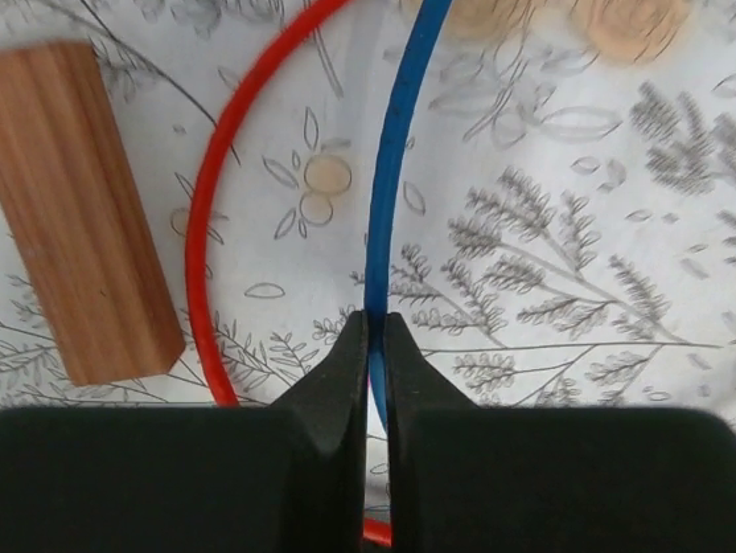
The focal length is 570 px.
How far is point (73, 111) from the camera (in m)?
0.136
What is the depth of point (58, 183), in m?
0.141
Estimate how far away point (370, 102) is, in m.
0.148
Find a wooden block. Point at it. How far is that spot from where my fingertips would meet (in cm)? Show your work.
Where the fingertips would meet: pixel (380, 317), depth ≈ 14.9 cm
Wooden block: pixel (33, 99), depth ≈ 13.4 cm
Ahead = object depth - fingertip depth = 13.4 - 14.9 = -1.5 cm
Right of the fingertips ≈ -8.3 cm
Down from the fingertips ≈ -5.4 cm
Total distance = √(ahead² + right² + down²) = √((-1.5)² + (-8.3)² + (-5.4)²) = 10.0 cm
